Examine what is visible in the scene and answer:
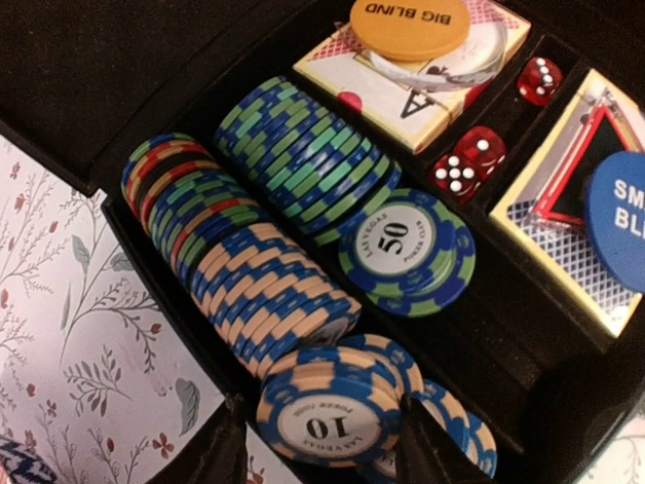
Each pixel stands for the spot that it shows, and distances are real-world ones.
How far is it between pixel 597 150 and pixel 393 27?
0.291ft

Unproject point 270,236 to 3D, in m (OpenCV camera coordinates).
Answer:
(-0.016, -0.002, 0.107)

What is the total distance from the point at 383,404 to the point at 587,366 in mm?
75

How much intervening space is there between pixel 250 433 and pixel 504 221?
0.127 meters

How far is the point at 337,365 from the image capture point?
84 millimetres

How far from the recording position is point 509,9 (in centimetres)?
12.5

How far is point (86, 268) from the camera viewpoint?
167 millimetres

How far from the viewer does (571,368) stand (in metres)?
0.094

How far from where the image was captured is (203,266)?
0.331 feet

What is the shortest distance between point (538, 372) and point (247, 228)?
110mm

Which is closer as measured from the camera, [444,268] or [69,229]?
[444,268]

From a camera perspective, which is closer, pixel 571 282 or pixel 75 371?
pixel 571 282

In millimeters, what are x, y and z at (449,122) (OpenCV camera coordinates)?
(48, -45, 120)

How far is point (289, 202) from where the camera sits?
0.367 ft

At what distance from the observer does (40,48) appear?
9.1 cm

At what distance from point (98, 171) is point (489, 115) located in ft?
0.544

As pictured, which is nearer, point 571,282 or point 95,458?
point 571,282

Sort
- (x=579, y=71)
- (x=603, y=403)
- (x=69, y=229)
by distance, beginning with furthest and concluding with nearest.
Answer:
(x=69, y=229) > (x=579, y=71) > (x=603, y=403)

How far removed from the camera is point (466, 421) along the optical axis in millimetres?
91

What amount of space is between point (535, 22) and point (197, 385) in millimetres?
229

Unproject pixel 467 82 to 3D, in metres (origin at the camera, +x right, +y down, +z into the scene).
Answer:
(0.054, -0.059, 0.114)

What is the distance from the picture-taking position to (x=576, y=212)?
0.094 metres

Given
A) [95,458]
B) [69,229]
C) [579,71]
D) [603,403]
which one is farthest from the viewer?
[69,229]
